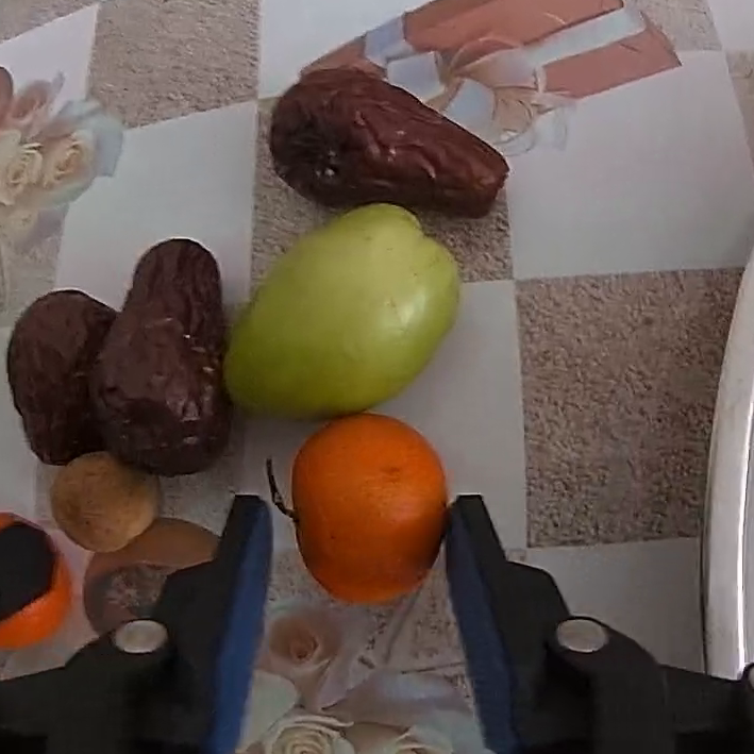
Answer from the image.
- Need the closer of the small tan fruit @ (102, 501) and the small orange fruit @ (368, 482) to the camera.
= small orange fruit
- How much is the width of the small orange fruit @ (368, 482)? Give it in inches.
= 1.1
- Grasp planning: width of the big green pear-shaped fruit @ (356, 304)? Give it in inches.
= 2.0
